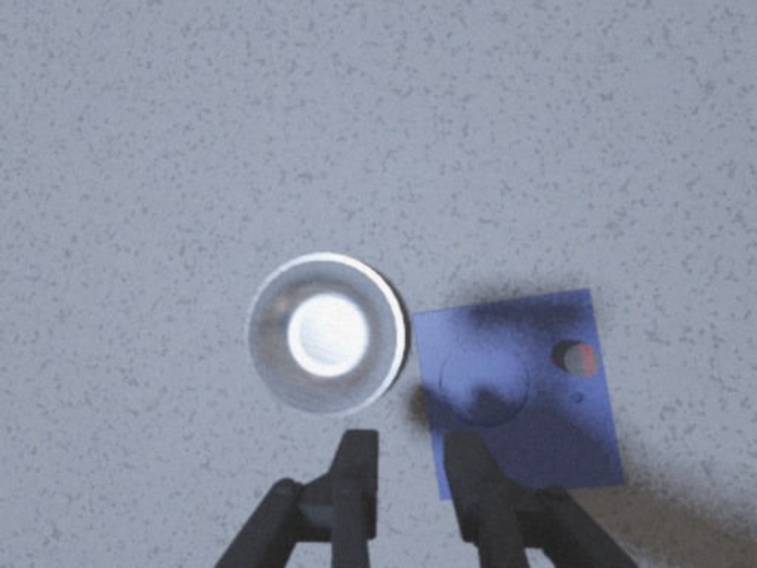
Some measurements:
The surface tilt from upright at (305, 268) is 37°.
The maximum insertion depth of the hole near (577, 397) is 0.4 centimetres.
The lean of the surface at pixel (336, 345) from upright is 90°.
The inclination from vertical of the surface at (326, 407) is 36°.
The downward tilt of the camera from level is 82°.
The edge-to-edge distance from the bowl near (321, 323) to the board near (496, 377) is 1.0 centimetres.
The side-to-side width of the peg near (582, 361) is 1.6 centimetres.
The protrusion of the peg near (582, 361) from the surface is 2.3 centimetres.
